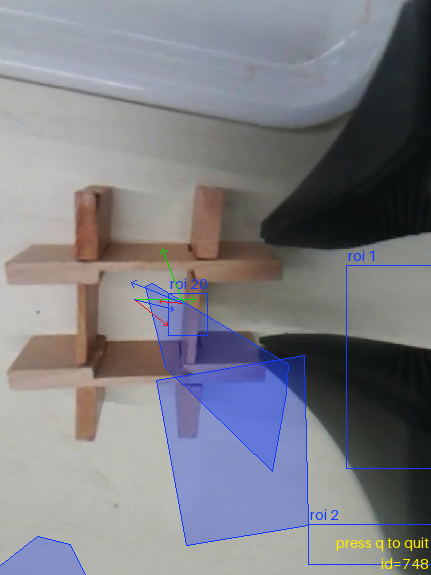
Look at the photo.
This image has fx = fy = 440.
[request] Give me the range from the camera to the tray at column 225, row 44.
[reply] 13 centimeters.
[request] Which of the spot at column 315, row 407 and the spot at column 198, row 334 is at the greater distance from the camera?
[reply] The spot at column 198, row 334.
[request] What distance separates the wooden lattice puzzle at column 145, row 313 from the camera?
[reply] 15 centimeters.
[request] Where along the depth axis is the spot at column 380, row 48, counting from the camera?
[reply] 12 centimeters.
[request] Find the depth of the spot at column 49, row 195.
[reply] 14 centimeters.
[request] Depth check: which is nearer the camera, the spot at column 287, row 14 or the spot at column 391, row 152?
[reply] The spot at column 391, row 152.
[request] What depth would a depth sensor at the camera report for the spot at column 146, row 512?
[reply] 18 centimeters.
